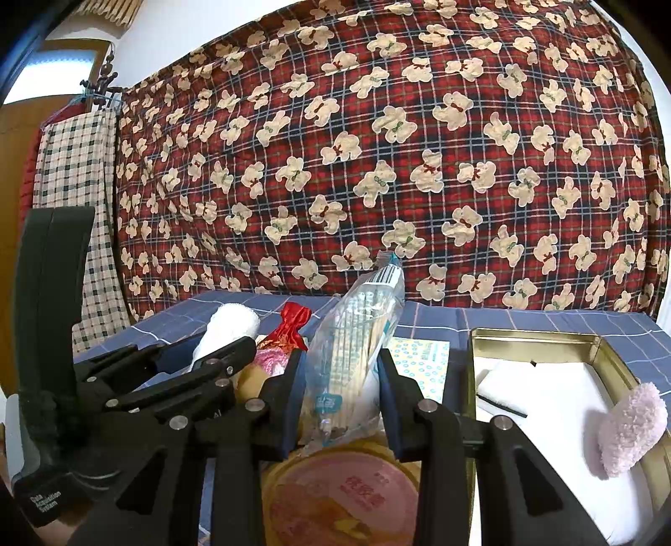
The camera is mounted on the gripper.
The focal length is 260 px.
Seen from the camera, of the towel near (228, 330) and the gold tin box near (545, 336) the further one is the gold tin box.
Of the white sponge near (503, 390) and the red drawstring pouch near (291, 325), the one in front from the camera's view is the white sponge.
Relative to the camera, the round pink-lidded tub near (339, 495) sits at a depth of 4 in.
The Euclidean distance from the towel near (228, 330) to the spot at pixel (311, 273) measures 14 in.
